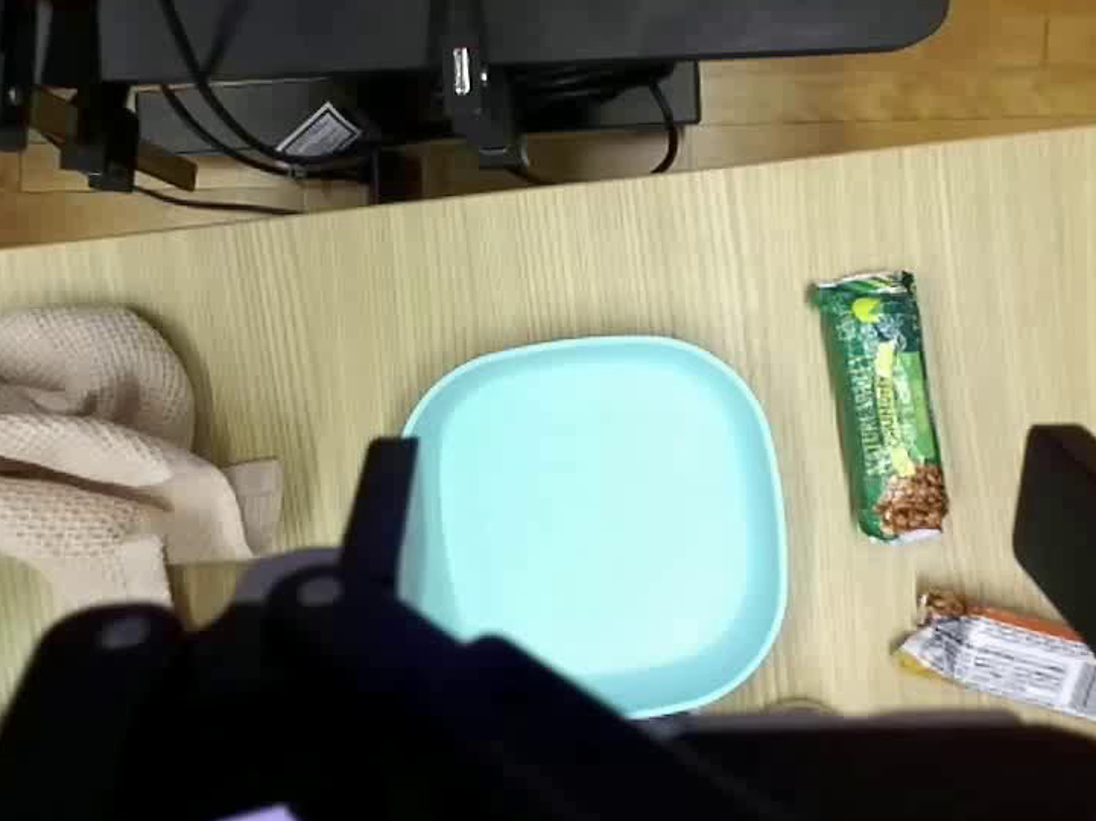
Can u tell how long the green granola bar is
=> ~13.1 centimetres.
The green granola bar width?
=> ~4.3 centimetres.
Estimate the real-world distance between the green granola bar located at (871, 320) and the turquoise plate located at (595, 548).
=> ~17.6 centimetres.
